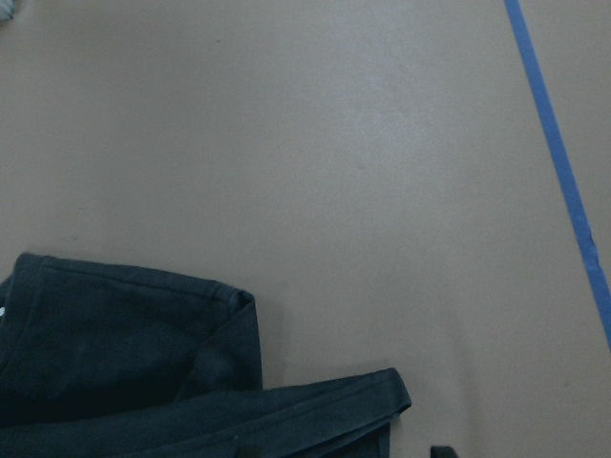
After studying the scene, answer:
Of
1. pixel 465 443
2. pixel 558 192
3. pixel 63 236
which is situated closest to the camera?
pixel 465 443

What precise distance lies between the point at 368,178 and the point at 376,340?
10.4cm

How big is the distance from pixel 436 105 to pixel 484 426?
0.204 meters

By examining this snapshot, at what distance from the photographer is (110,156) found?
12.28 inches

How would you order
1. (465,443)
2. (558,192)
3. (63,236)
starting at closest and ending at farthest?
1. (465,443)
2. (558,192)
3. (63,236)

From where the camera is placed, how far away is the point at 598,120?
0.289m

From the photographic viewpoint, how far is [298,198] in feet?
0.962

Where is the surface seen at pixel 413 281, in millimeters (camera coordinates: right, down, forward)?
(66, 34, 273)

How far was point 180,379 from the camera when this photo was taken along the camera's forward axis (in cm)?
26.9

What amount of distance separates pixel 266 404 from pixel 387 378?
0.070 meters

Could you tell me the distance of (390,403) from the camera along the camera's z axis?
249mm

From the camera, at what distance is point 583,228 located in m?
0.272

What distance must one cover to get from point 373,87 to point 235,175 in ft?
0.375

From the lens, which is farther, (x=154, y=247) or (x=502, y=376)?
(x=154, y=247)

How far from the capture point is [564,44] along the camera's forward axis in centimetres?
30.5

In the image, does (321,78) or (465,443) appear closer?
(465,443)

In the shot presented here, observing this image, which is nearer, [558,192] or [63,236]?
[558,192]

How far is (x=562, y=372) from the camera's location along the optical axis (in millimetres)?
253

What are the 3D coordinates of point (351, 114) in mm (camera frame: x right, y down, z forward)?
(31, -79, 305)

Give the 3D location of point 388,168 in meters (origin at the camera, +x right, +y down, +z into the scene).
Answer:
(0.054, -0.039, 0.293)

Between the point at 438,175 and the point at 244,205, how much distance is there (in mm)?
129

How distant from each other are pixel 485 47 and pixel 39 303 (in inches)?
13.50

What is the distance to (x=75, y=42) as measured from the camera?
0.337 meters
